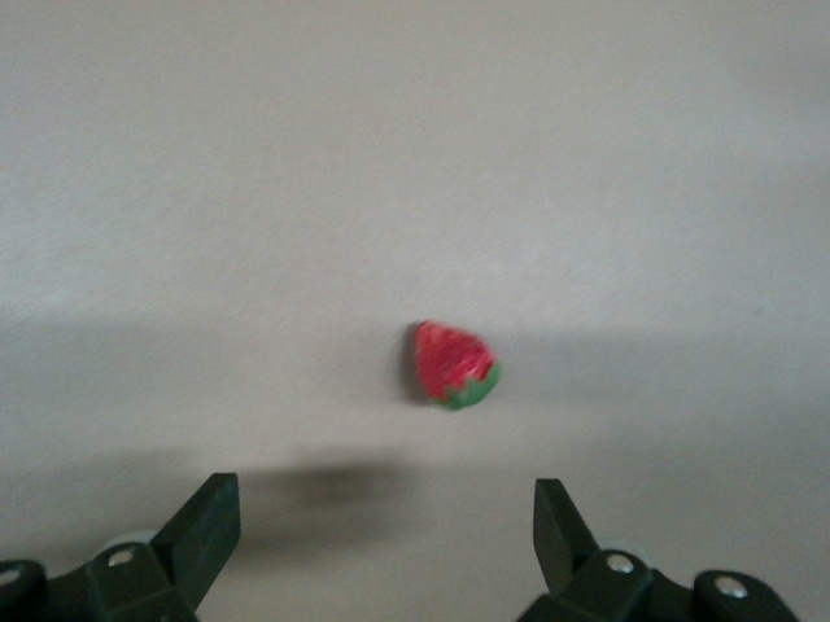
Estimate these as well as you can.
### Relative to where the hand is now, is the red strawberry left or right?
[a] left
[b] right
b

